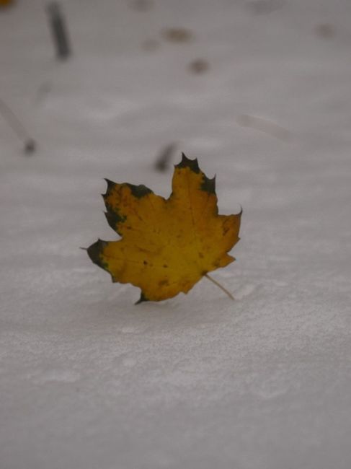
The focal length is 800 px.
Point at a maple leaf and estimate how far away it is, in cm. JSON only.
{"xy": [166, 234], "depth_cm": 56.0}
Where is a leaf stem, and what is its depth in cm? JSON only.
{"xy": [219, 286], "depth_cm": 56.5}
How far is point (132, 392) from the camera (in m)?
0.497
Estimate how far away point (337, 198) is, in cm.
76.0
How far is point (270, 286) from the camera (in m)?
0.605
